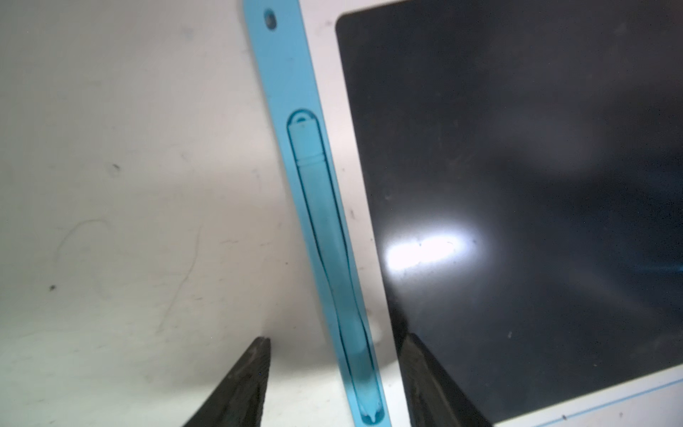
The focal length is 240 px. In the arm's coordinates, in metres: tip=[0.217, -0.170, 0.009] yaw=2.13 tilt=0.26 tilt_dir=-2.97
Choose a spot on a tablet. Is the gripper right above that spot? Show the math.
Tablet: at (499, 114)
Spot straight below the gripper: (337, 341)
Offset right in the image ~ 0.057 m
Offset up in the image ~ 0.082 m
Image right, in the arm's axes = (cos(yaw), sin(yaw)) = (cos(2.13), sin(2.13)) = (-0.531, 0.848)
Image up, in the arm's axes = (-sin(yaw), cos(yaw)) = (-0.848, -0.531)
Move = offset right * image right + offset up * image up = 0.057 * (-0.531, 0.848) + 0.082 * (-0.848, -0.531) = (-0.100, 0.005) m
Target = tip + move = (0.217, -0.170) + (-0.100, 0.005) = (0.117, -0.165) m
Distance to move = sqrt((-0.100)**2 + 0.005**2) = 0.100 m
Lined up (within 0.02 m)? 0.100 >= 0.02, so no
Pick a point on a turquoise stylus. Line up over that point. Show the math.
Turquoise stylus: at (302, 125)
Spot straight below the gripper: (337, 341)
Offset right in the image ~ -0.011 m
Offset up in the image ~ 0.077 m
Image right, in the arm's axes = (cos(yaw), sin(yaw)) = (cos(2.13), sin(2.13)) = (-0.531, 0.848)
Image up, in the arm's axes = (-sin(yaw), cos(yaw)) = (-0.848, -0.531)
Move = offset right * image right + offset up * image up = -0.011 * (-0.531, 0.848) + 0.077 * (-0.848, -0.531) = (-0.059, -0.050) m
Target = tip + move = (0.217, -0.170) + (-0.059, -0.050) = (0.158, -0.220) m
Distance to move = sqrt((-0.059)**2 + (-0.050)**2) = 0.077 m
Lined up already (within 0.02 m)? 0.077 >= 0.02, so no
